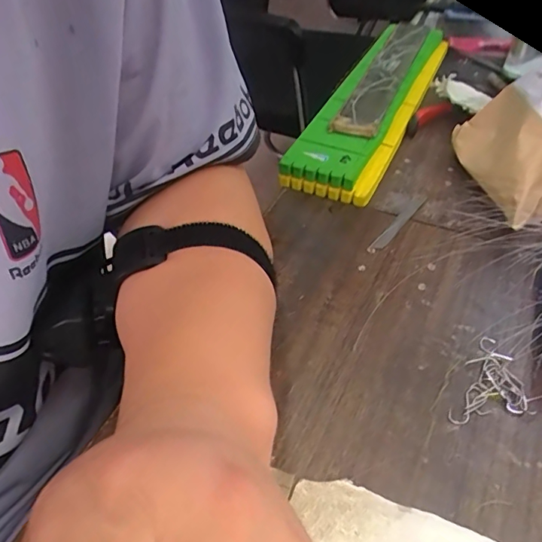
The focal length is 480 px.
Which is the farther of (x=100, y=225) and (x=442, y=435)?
(x=100, y=225)

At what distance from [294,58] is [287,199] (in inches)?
20.97

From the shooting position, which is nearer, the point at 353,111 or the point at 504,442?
the point at 504,442

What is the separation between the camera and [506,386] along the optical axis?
276 millimetres

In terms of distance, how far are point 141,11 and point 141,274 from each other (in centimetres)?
13.1

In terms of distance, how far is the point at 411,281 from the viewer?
0.336 m

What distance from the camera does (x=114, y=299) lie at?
0.860ft

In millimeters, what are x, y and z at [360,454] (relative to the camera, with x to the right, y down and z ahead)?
(47, 96, 253)

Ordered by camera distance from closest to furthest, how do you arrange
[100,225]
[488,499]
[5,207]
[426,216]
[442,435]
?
1. [5,207]
2. [488,499]
3. [442,435]
4. [100,225]
5. [426,216]

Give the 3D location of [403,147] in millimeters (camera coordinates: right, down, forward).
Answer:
(131, -123, 477)

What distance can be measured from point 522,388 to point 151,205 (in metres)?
0.247

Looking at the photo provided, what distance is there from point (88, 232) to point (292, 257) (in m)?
0.142

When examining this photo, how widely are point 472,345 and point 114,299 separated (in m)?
0.215

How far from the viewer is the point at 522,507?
0.763ft

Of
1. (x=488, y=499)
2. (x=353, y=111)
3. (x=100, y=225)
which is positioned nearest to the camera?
(x=488, y=499)

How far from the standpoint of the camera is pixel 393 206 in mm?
399

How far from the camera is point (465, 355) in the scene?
0.294m

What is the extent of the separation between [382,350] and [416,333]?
0.027 metres

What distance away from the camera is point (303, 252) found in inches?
14.21

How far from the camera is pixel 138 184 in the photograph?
29.4 cm

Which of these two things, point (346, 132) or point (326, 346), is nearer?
point (326, 346)

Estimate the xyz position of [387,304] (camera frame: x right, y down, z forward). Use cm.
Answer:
(7.9, 2.3, 32.8)

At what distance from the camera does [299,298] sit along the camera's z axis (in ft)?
1.078
